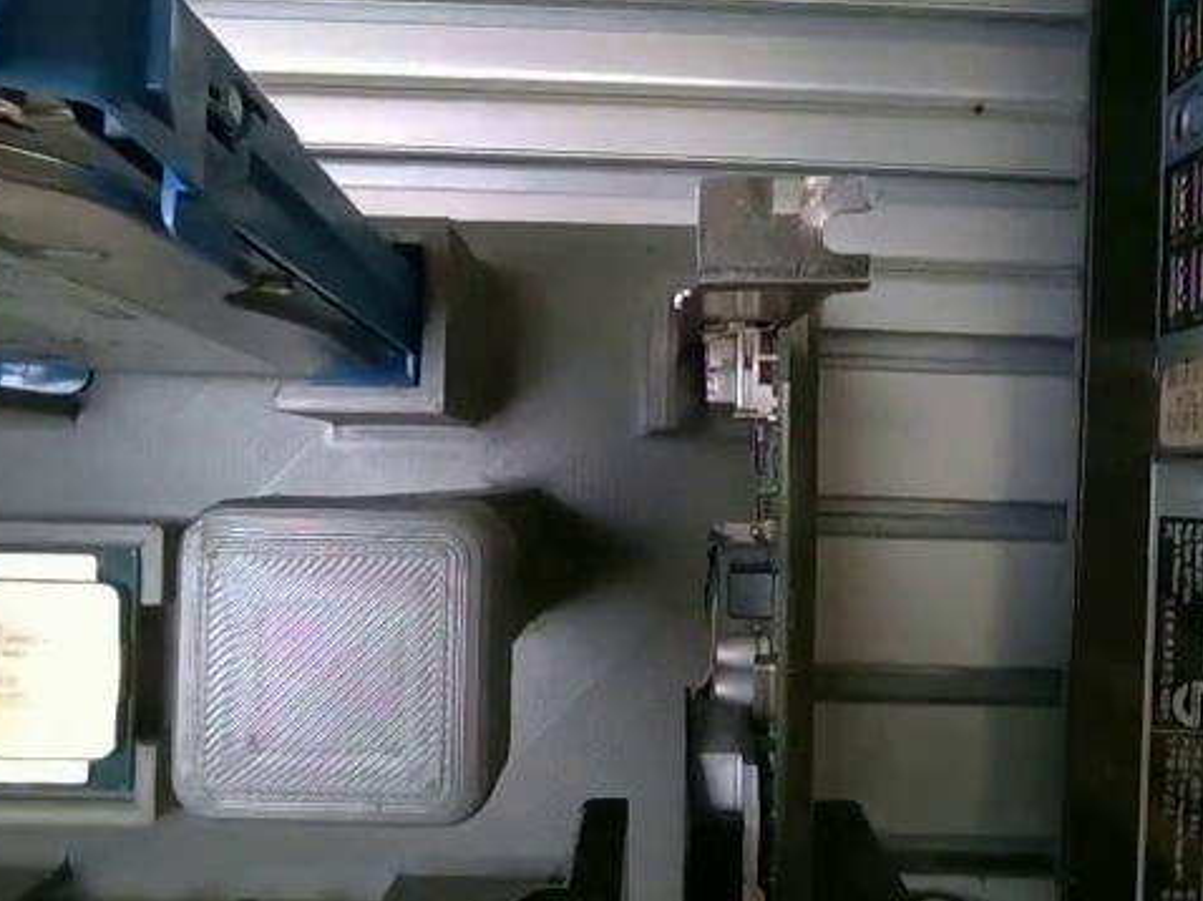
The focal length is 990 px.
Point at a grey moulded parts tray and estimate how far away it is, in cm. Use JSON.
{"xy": [348, 627], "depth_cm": 8.5}
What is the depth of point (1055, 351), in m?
0.233
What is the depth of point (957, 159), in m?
0.235
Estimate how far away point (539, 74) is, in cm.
23.6
